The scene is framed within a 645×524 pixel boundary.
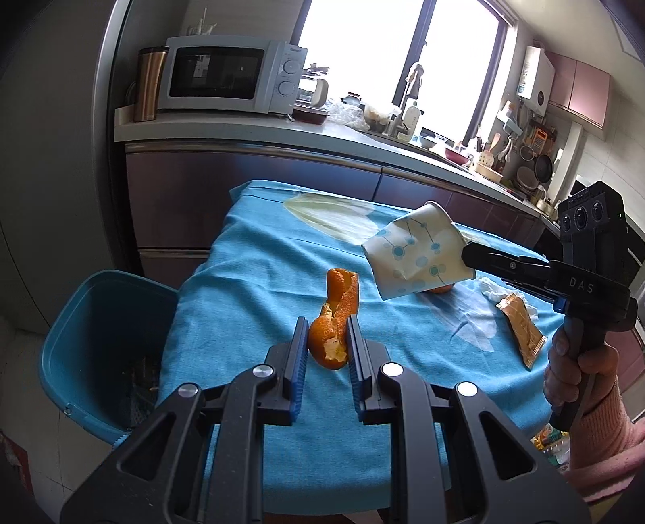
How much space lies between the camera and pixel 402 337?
0.227 meters

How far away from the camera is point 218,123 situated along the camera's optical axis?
47.2 cm

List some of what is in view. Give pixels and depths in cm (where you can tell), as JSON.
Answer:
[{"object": "brown foil snack wrapper", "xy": [522, 331], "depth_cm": 25.6}, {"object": "turquoise flowered tablecloth", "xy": [258, 278], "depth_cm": 24.2}, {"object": "blue plastic bin", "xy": [101, 343]}]

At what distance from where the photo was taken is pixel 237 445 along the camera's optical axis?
0.047m

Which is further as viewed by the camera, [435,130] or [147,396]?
[435,130]

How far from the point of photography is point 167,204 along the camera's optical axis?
0.549m

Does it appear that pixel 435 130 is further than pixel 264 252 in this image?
Yes

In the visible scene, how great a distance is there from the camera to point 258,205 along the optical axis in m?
0.358

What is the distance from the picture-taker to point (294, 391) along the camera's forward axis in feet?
0.244

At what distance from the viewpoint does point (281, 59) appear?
55.3 centimetres

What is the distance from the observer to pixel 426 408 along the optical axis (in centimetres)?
6.0

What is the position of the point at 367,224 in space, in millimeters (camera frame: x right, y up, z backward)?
(69, 60, -403)

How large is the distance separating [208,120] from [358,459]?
2.153 ft

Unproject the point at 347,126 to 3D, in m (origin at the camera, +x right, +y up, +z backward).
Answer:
(0.095, 0.559, -0.928)

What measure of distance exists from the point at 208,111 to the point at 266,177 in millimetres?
307

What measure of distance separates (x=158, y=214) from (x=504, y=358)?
2.588 feet

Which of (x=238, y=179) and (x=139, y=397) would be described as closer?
(x=139, y=397)

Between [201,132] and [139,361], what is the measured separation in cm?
49.3
